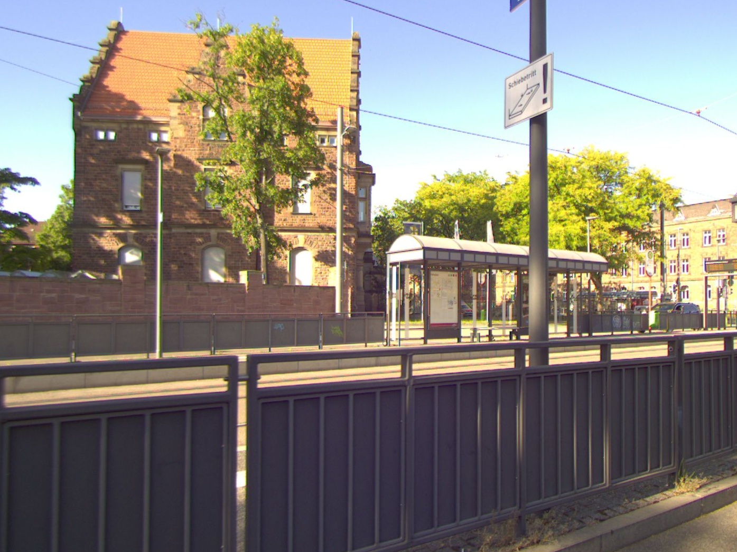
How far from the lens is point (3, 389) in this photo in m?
8.93

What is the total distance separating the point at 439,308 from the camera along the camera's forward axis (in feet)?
54.3

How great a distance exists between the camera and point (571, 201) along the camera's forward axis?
122 ft

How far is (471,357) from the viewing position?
13.6 m

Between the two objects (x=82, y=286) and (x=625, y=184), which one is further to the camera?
(x=625, y=184)

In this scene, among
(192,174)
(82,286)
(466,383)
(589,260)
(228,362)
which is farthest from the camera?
(192,174)

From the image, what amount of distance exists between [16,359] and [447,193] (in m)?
41.7

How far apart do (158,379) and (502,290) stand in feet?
39.1

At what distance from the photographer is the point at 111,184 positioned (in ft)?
112

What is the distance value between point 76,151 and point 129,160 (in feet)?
10.4

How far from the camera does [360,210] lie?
37.7 m

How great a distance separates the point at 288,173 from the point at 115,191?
12439 millimetres

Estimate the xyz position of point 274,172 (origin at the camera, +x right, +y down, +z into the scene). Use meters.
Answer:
(-5.96, -6.35, 34.19)

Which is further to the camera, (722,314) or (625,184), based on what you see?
(625,184)

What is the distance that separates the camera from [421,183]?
5199 centimetres

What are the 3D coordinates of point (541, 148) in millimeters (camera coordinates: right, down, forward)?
(965, -687, 2853)

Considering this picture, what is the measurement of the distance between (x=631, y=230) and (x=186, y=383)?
37.4 m

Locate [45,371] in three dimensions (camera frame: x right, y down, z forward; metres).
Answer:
(-5.50, 1.58, 9.32)

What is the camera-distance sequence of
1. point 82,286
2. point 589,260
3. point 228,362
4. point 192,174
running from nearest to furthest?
point 228,362
point 589,260
point 82,286
point 192,174

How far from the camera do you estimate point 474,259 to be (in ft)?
53.0

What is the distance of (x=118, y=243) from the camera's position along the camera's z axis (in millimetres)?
34092

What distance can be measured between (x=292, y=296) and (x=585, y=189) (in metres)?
23.0

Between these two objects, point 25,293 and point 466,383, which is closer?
point 466,383
